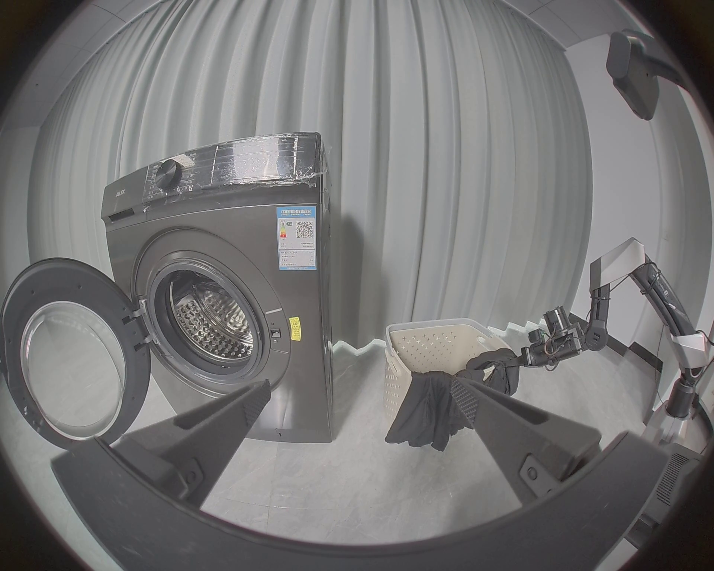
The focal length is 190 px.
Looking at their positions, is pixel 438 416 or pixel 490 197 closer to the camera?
pixel 438 416

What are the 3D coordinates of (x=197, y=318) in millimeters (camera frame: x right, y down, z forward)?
(-521, 108, 517)

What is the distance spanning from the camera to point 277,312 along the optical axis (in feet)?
1.197

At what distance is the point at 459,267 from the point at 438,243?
0.206 meters

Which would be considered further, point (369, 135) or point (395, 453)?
point (369, 135)

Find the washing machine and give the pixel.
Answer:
(222, 223)

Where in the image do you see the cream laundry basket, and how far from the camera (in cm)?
[427, 346], 70.5 cm

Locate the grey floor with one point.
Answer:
(320, 476)

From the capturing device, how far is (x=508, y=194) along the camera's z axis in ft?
2.781

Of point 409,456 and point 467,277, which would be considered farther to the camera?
point 467,277

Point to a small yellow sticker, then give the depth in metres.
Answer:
[295, 328], 0.372 metres

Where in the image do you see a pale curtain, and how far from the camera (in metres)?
(446, 148), 0.759 metres

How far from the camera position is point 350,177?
0.806m

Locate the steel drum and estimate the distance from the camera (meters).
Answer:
(213, 319), 0.593 meters

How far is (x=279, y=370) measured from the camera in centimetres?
41.1

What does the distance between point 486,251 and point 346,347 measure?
996mm

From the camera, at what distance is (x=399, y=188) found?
0.841m

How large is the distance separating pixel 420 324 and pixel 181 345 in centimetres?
77.4

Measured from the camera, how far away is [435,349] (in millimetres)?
716

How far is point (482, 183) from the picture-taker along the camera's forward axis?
0.821 metres

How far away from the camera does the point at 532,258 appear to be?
1.043m

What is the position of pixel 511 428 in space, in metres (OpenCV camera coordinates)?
(0.058, 0.053, 0.048)

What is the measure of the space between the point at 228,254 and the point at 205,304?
1.472 feet
